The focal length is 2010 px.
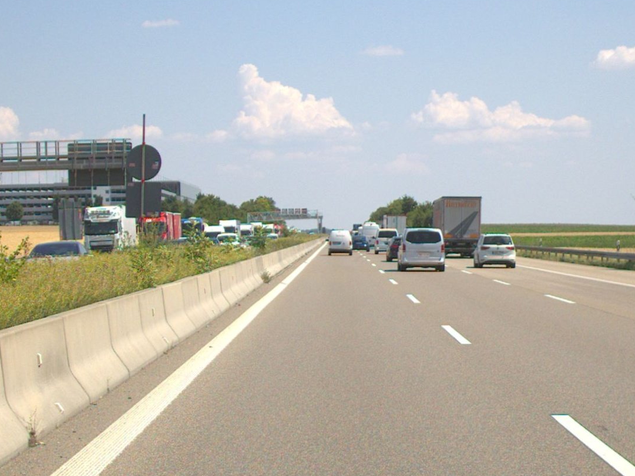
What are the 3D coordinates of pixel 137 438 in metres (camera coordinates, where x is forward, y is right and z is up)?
(15.35, -1.37, -1.52)

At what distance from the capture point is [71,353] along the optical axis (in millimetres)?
17304

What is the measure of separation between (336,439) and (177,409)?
2.86m

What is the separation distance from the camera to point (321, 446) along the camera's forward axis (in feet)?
48.7

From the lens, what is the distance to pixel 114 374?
19.4 meters

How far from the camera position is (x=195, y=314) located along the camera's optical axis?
30411mm

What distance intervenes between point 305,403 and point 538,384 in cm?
319

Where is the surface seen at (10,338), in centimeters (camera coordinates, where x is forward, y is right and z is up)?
(1468, -223, -73)

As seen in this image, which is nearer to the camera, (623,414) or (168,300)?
(623,414)

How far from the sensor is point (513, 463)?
13862 mm

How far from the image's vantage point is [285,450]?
14520mm

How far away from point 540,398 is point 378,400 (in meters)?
1.59

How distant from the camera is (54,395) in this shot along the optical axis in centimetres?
1612

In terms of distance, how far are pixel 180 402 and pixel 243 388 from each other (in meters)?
1.71

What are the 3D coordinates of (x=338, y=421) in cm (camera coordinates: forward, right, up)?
(1682, 18, -153)

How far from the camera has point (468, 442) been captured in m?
15.1

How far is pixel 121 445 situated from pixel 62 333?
2427 mm

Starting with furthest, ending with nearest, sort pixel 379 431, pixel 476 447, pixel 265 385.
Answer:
pixel 265 385
pixel 379 431
pixel 476 447

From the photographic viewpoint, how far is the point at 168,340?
25358 millimetres

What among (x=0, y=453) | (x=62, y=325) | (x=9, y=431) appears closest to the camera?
(x=0, y=453)

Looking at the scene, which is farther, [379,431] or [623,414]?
[623,414]

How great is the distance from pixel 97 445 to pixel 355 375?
25.1 ft

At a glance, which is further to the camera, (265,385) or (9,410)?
(265,385)
